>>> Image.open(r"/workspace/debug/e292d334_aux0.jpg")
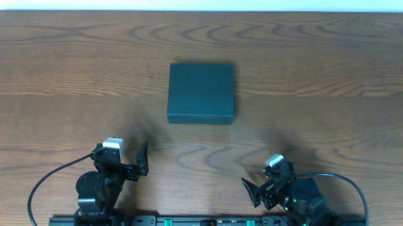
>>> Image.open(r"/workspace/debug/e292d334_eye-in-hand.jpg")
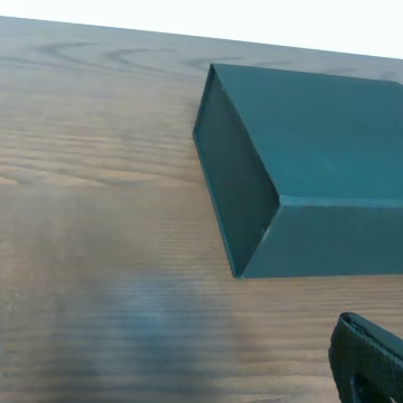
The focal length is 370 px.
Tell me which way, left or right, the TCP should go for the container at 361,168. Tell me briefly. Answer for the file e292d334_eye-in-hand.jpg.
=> To line up with the container at 361,168, the gripper must shift right.
